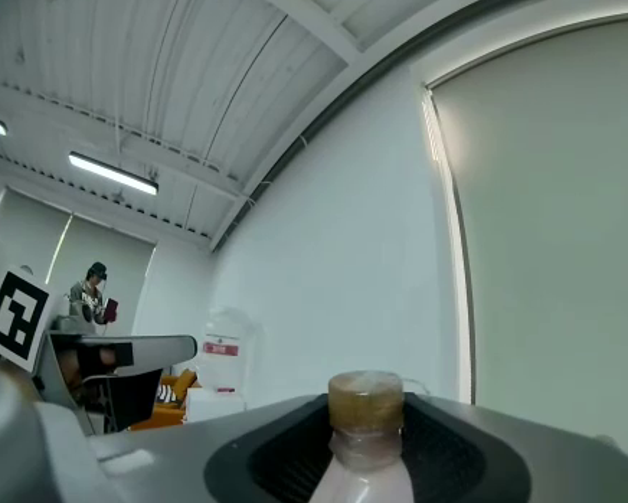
Prompt: What distance separates point (x=529, y=218) from the camera?
a) 75.2 centimetres b) 42.7 centimetres c) 24.2 centimetres d) 132.6 centimetres
Response: b

Prompt: In this picture, how far from the camera is point (x=559, y=314)?
a) 28.6 centimetres b) 13.5 centimetres
Response: a

Prompt: What's the distance from my viewpoint to point (x=509, y=260)?
a) 92.1 centimetres b) 44.2 centimetres c) 10.2 centimetres d) 21.2 centimetres
Response: b

Prompt: Say the depth of point (x=365, y=348).
a) 53.5 centimetres b) 232.0 centimetres c) 111.4 centimetres d) 25.7 centimetres
Response: a

